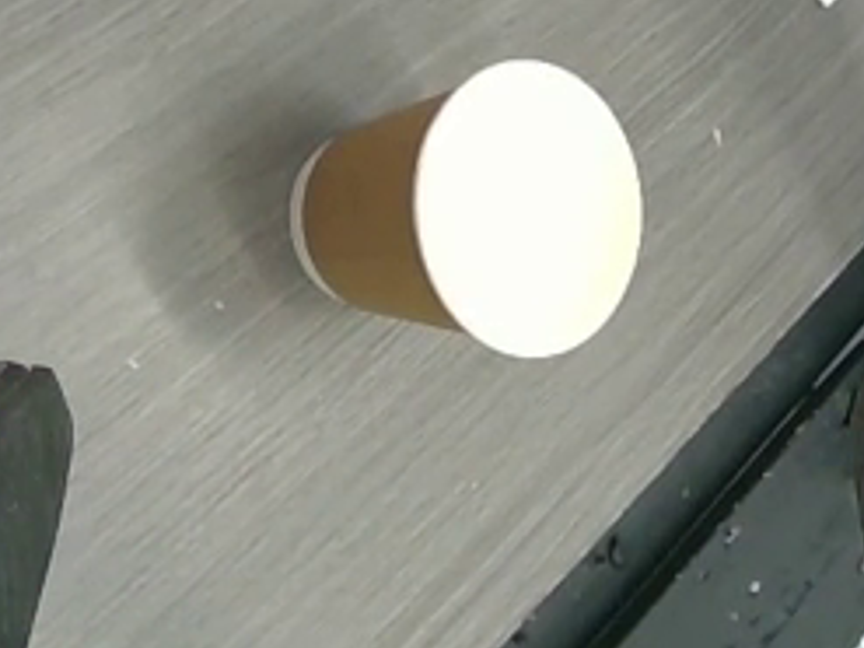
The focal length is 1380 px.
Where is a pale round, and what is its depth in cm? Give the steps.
Pixel: (526, 176)
Edge pixels: (528, 61), (528, 355)
Size in the image = 355 - 61 = 294 px
Actual size ≈ 8.7 cm
Depth = focal length × actual size / size in the image = 1380 × 8.7 / 294 = 40.8 cm
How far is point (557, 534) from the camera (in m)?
0.534
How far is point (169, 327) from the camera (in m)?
0.435
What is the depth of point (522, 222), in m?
0.407
